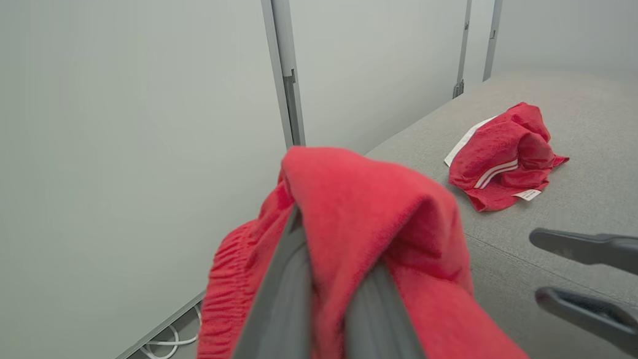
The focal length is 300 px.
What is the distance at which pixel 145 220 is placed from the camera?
22.28 inches

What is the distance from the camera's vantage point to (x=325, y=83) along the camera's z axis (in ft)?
2.632

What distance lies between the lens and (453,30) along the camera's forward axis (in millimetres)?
1235

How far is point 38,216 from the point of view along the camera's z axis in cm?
44.5

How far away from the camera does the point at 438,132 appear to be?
0.633m

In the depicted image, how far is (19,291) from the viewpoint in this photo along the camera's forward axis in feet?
1.486

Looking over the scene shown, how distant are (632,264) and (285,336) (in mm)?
165

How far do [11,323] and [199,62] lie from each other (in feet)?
1.665

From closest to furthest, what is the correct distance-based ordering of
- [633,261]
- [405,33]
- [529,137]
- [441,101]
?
1. [633,261]
2. [529,137]
3. [405,33]
4. [441,101]

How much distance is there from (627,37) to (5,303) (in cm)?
168.7

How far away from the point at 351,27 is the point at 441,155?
0.468 metres

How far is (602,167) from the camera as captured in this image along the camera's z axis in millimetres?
457

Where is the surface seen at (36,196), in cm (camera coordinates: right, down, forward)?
(-40.7, 2.4, 43.6)

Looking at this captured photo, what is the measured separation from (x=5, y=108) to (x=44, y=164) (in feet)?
0.285

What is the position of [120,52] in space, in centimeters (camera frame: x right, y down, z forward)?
(-30.5, -19.6, 45.7)

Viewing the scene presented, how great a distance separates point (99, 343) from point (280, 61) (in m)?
0.667

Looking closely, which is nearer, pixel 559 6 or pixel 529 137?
pixel 529 137

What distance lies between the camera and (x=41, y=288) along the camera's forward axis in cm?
47.4

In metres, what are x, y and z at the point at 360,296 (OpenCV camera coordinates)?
(0.009, 0.026, 0.066)

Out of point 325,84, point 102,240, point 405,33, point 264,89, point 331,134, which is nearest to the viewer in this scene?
point 102,240

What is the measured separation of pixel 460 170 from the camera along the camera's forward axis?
44.3 cm

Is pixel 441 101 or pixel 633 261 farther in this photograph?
pixel 441 101

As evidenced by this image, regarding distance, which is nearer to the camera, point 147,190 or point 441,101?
point 147,190
